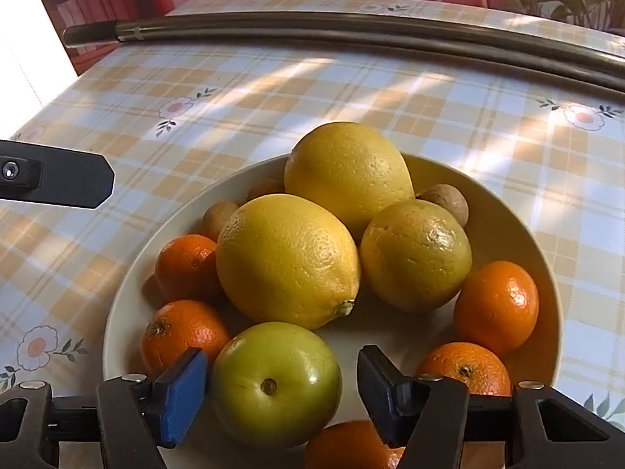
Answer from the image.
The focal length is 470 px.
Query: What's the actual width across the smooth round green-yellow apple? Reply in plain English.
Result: Around 3.9 centimetres across.
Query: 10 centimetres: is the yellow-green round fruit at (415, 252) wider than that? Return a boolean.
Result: False
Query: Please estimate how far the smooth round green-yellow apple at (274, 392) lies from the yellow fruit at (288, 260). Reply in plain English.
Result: Roughly 5.7 centimetres in a straight line.
